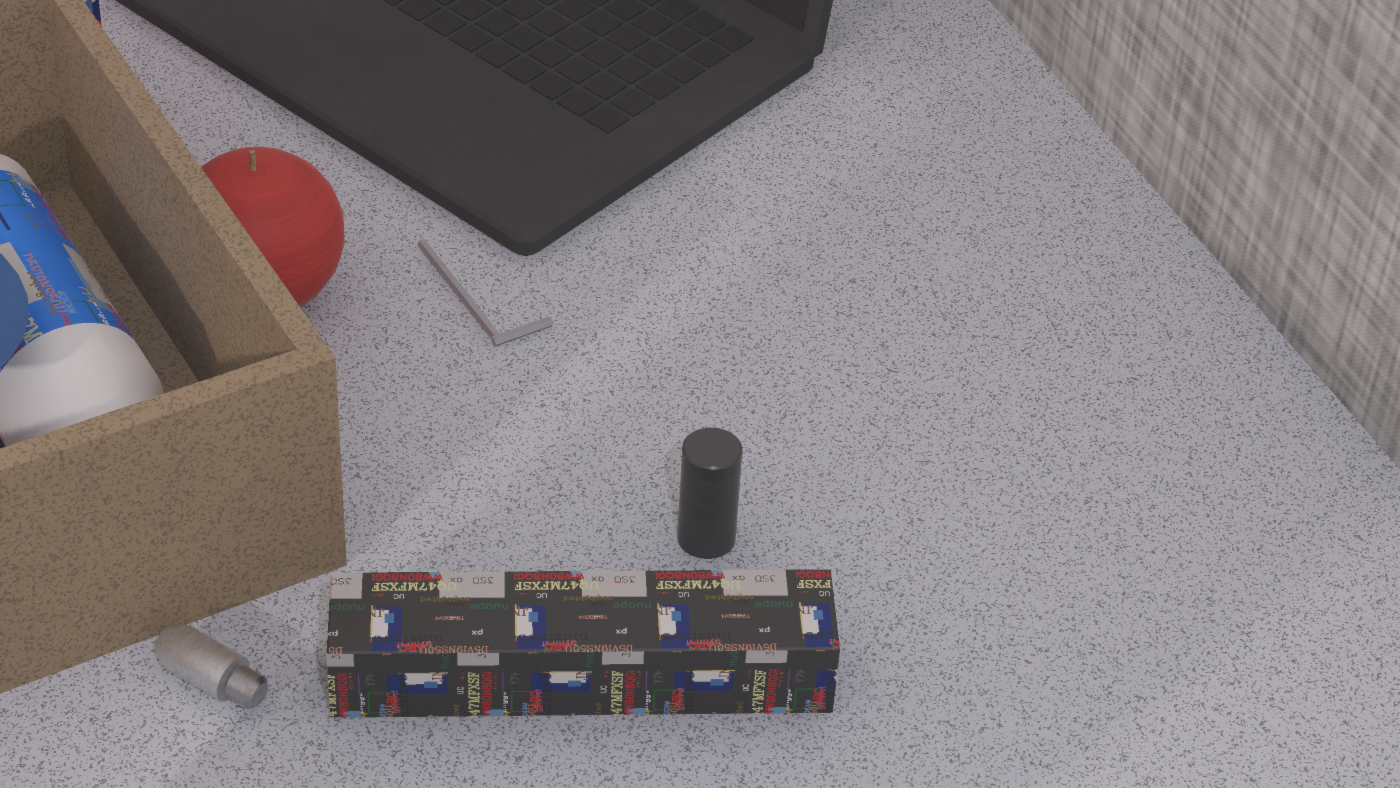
(1) is the camera less than 2.7 metres away from the hex key at (475, 309)
Solution: yes
(2) Quick sanity check: point (523, 123) more than 0.89 metres out from the camera?
Solution: yes
(3) Please estimate how far point (354, 584) lies from point (2, 312). Give it in meters. Roughly is fine.
Solution: 0.2 metres
(4) How far back from the lens is point (2, 312) (meters)? Roughly is fine.
Solution: 1.2 metres
(5) how far is the cylinder at (709, 492) from the box at (581, 643) in real life
Give it in meters. Roughly is fine.
Solution: 0.1 metres
